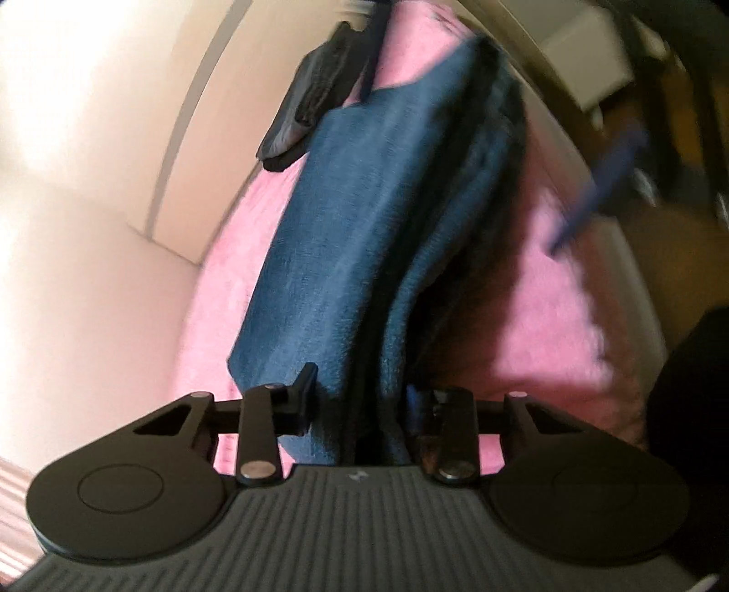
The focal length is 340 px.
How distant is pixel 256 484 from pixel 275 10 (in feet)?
3.013

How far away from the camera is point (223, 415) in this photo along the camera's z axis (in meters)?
0.092

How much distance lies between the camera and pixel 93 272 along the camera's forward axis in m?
1.188

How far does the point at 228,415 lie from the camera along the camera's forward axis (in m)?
0.092

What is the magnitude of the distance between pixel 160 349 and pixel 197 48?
1213 millimetres

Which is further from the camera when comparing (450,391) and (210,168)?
(210,168)

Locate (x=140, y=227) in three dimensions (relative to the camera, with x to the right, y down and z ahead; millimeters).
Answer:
(-1041, -309, 1310)

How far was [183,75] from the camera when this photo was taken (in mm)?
732

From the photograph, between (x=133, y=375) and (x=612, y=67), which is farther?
(x=133, y=375)

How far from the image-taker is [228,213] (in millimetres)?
1217

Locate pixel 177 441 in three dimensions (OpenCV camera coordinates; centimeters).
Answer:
(-4.4, 3.5, 6.5)

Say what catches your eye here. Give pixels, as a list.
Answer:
- pink fleece blanket [561,328]

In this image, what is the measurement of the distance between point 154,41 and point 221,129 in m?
0.381

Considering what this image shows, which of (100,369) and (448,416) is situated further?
(100,369)

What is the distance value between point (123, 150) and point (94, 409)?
1.044 m

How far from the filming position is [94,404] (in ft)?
3.333

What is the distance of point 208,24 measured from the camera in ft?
1.974

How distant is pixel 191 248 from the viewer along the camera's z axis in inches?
55.41
